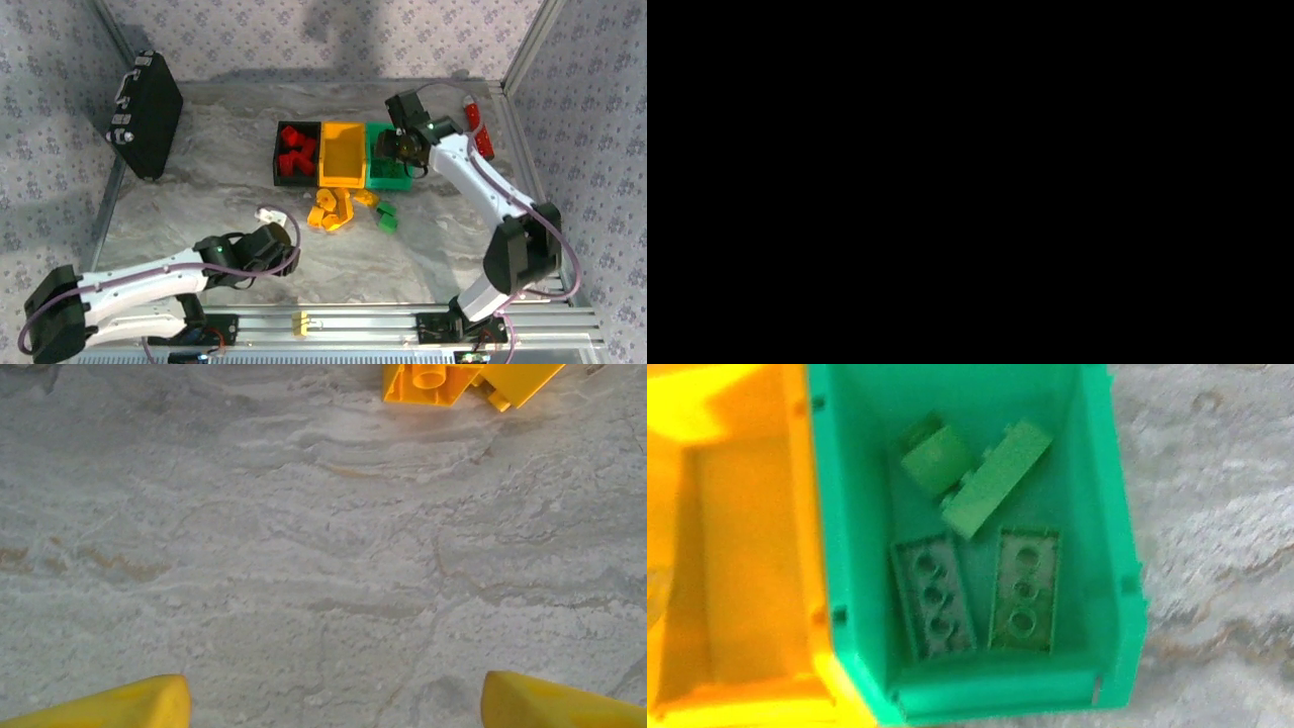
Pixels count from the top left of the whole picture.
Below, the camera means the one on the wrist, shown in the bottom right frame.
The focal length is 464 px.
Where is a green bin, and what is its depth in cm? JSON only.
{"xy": [993, 696], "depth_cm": 21.4}
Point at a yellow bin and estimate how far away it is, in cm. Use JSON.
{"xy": [722, 556], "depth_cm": 27.7}
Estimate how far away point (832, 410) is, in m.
0.190
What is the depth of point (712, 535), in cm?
27.9
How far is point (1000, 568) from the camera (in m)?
0.234
